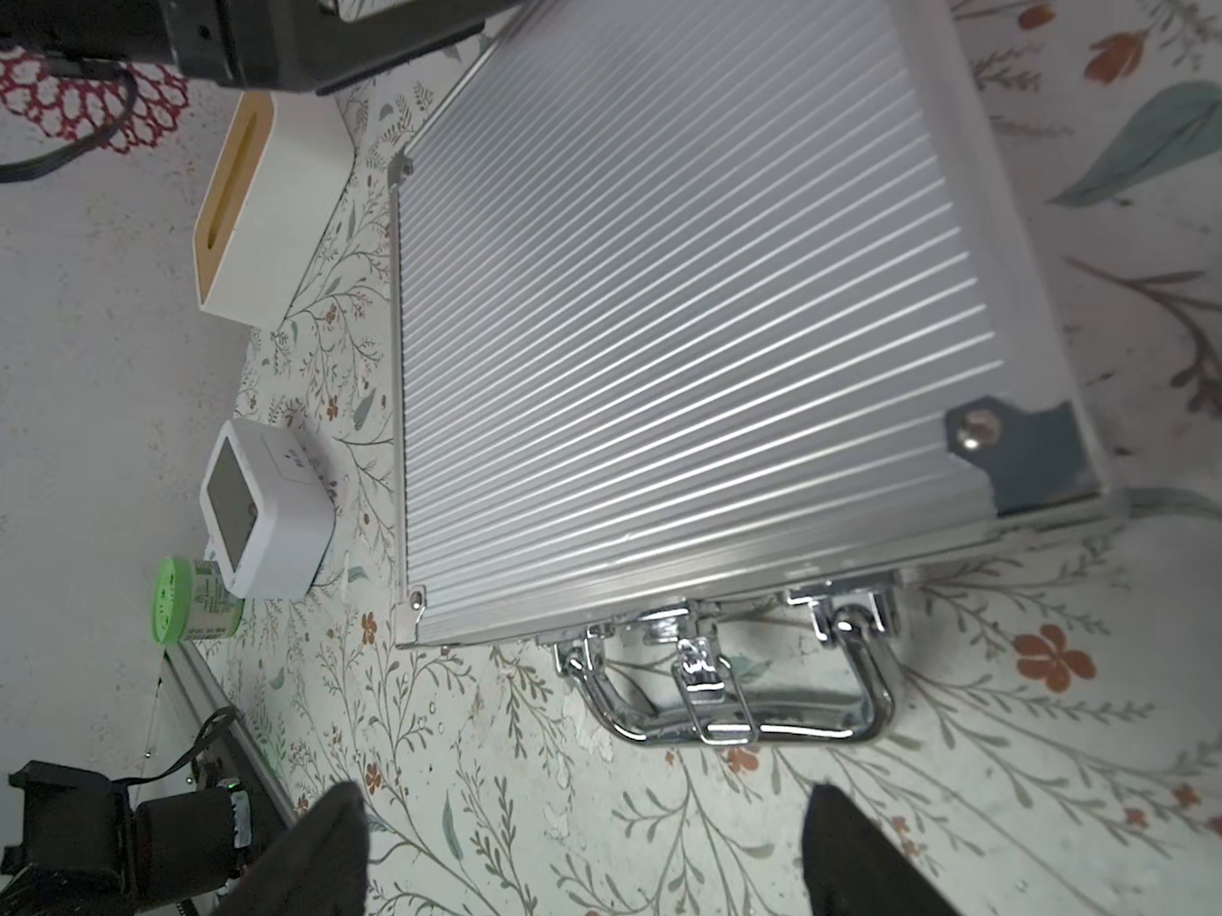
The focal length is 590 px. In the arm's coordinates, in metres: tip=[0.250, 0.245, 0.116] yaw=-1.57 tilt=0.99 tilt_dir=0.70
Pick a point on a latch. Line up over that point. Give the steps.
Latch: pixel (707, 690)
Where the gripper would land: (838, 746)
Error right in the image ≈ -0.030 m
Error up in the image ≈ 0.013 m
Image right, in the arm's axes = (cos(yaw), sin(yaw)) = (cos(-1.57), sin(-1.57)) = (0.001, -1.000)
Image up, in the arm's axes = (-sin(yaw), cos(yaw)) = (1.000, 0.001)
Move = error right × image right + error up × image up = -0.030 × (0.001, -1.000) + 0.013 × (1.000, 0.001) = (0.013, 0.030) m
Goal = tip + move = (0.250, 0.245) + (0.013, 0.030) = (0.263, 0.275) m
Distance to move = √(0.013² + 0.030²) = 0.033 m
Lined up before the move (within 0.02 m)? 0.033 ≥ 0.02, so no
